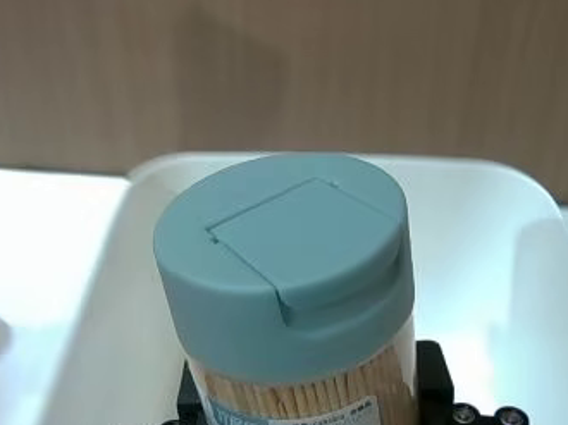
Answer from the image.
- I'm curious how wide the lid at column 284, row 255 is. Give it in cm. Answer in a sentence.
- For the lid at column 284, row 255, the width is 4.1 cm.
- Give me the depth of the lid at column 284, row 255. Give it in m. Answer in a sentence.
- The depth of the lid at column 284, row 255 is 0.107 m.
